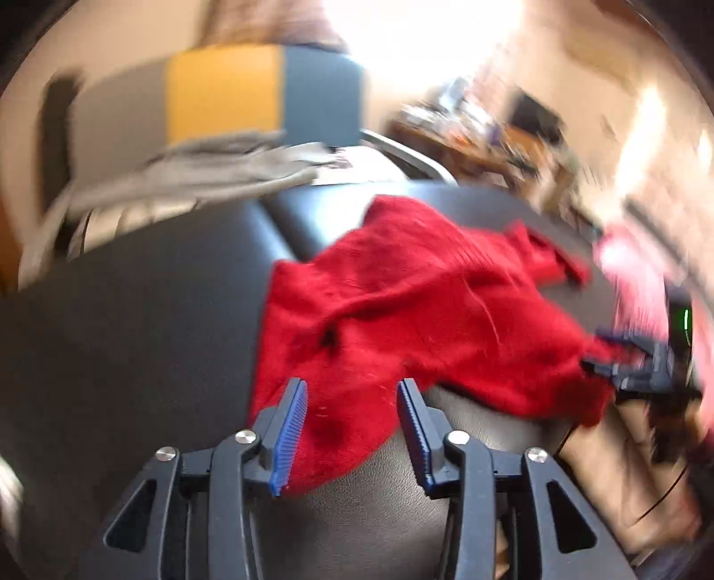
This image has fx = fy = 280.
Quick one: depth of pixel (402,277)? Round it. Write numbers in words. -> Twenty-six centimetres.
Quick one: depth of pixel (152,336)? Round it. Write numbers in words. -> Twenty-three centimetres.
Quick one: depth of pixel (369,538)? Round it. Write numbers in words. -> Fifteen centimetres.
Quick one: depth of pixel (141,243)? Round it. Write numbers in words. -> Thirty-two centimetres.
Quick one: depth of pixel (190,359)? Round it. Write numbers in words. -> Twenty-two centimetres.
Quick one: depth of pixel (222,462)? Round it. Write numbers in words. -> Six centimetres.
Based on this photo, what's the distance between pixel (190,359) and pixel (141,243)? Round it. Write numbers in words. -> Twenty-four centimetres.
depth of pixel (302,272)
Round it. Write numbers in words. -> Twenty-nine centimetres.
